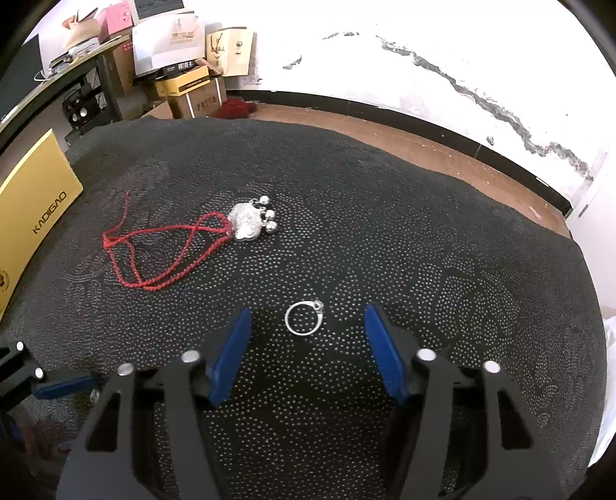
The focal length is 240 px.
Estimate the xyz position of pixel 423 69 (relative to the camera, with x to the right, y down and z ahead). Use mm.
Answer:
(582, -931, 830)

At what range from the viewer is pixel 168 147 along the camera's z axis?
24.1 cm

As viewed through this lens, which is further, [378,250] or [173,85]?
[173,85]

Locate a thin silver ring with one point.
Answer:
(303, 318)

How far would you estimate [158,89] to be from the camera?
37.24 inches

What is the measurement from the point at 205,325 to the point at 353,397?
89 millimetres

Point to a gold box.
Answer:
(37,200)

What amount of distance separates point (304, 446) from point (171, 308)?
0.110 meters

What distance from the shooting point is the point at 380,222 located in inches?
6.45

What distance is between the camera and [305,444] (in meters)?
0.087

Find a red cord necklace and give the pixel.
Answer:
(161, 250)

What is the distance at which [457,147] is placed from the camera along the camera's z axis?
3.470 ft

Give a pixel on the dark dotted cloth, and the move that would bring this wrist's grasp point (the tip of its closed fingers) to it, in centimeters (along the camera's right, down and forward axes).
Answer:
(442,239), offset (9.8, -4.6, 2.7)

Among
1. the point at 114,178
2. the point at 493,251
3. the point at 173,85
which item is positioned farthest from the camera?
the point at 173,85

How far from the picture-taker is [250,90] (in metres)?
1.329

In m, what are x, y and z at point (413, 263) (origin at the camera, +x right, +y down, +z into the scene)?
(0.068, 0.007, 0.144)

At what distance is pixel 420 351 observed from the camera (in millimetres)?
75

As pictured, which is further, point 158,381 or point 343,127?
point 343,127

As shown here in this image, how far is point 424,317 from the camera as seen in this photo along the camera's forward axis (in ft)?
0.406

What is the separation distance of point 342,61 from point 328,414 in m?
1.443

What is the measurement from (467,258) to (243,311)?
6.11 inches
